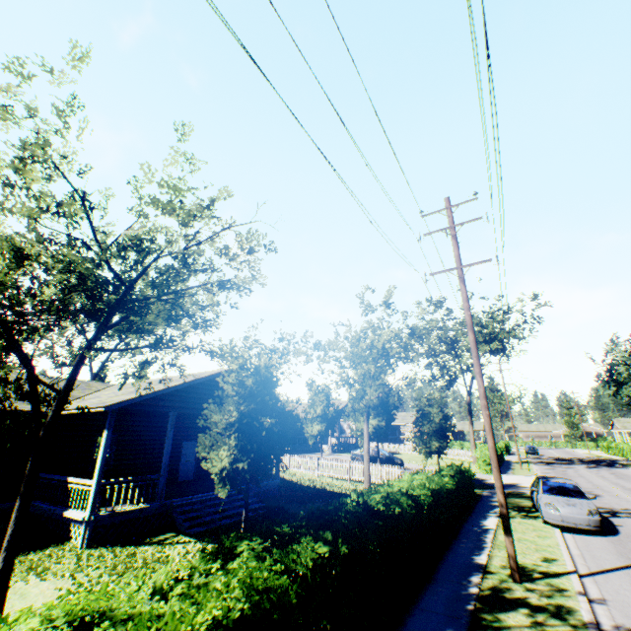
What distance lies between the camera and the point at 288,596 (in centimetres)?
391

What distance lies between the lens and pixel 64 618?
8.83 ft

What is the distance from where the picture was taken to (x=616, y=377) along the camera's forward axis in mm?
34812

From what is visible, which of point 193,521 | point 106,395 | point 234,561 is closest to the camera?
point 234,561

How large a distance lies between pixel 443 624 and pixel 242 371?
26.2ft

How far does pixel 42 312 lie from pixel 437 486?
44.1ft

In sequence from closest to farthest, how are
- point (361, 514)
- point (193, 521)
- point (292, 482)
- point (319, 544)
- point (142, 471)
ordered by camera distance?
1. point (319, 544)
2. point (361, 514)
3. point (193, 521)
4. point (142, 471)
5. point (292, 482)

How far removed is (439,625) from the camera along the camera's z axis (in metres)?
6.12

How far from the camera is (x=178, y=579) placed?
12.3 feet

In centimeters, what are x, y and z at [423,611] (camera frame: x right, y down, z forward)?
(226, 619, 659)

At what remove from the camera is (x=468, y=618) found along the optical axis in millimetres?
6348

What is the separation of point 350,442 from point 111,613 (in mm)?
52160

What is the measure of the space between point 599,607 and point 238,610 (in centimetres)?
858

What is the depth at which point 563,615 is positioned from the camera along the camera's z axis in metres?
6.44

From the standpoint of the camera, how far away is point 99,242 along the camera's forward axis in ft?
18.8

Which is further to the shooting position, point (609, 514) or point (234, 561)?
point (609, 514)

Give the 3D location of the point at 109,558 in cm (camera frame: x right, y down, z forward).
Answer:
(-623, 737, 956)

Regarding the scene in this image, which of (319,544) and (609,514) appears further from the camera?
(609,514)

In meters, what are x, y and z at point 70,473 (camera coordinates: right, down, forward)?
(-10.98, 7.09, 14.13)

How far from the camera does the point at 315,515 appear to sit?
6.05 metres

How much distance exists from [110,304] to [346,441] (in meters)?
50.5

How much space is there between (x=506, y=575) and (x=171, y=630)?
9.28 metres
